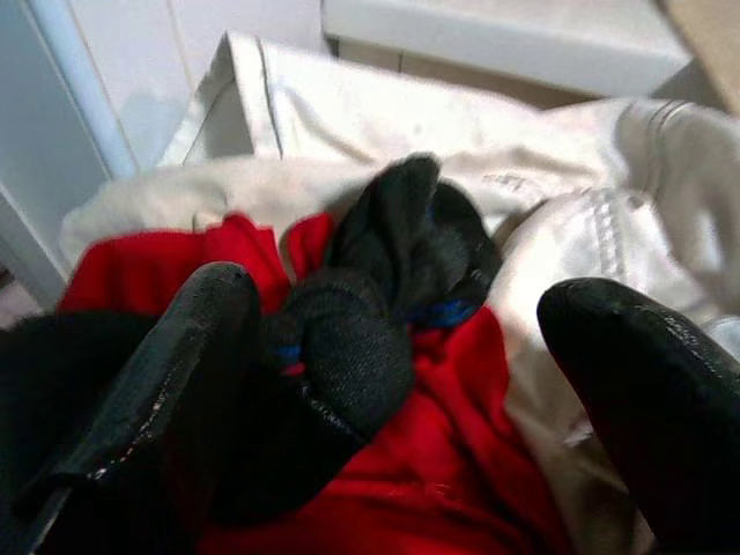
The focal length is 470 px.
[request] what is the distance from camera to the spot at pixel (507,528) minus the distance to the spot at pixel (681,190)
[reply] I'd say -9.6 cm.
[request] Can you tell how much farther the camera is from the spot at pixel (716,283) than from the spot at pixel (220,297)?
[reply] About 10.4 cm further away.
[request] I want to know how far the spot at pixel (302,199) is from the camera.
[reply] I'd estimate 18.2 cm.
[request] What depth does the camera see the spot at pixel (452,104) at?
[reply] It's about 21.6 cm away.
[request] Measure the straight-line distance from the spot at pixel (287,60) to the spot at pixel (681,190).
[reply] They're about 18.6 cm apart.
